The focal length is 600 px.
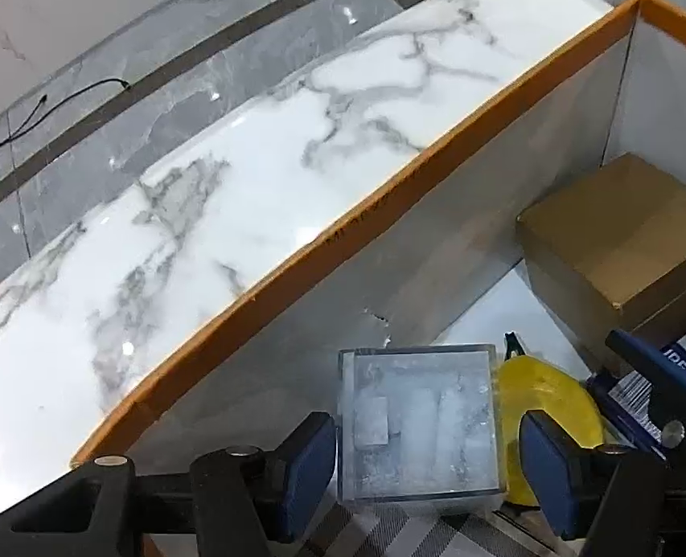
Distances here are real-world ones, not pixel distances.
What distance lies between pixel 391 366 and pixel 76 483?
0.333 feet

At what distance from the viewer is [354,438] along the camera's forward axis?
16.2 centimetres

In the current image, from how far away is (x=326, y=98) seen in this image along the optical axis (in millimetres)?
314

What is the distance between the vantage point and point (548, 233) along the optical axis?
19.8 cm

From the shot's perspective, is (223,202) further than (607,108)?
Yes

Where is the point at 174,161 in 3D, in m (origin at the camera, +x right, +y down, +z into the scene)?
(-0.094, -0.064, 0.320)

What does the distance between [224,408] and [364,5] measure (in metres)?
0.935

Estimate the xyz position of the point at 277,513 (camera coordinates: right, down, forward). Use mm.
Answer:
(-12, 41, 99)

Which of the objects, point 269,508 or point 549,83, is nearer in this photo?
point 269,508

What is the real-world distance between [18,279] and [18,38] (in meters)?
0.907

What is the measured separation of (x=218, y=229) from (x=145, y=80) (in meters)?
0.822

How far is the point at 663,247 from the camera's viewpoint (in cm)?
17.5

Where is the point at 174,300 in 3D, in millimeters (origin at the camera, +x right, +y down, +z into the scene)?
(-81, 10, 281)

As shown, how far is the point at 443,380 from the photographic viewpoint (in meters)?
0.166

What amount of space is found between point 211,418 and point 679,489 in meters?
0.116

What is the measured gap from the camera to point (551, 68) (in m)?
0.150

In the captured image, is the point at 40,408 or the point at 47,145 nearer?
the point at 40,408

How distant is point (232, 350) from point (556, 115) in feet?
0.389

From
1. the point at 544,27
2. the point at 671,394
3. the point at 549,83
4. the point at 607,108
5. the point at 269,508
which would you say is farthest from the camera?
the point at 544,27

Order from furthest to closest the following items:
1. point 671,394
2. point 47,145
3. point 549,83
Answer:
point 47,145 > point 549,83 > point 671,394

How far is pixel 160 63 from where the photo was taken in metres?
1.000

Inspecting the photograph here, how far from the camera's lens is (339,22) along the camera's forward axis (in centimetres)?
93.9

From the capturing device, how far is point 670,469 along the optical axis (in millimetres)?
86
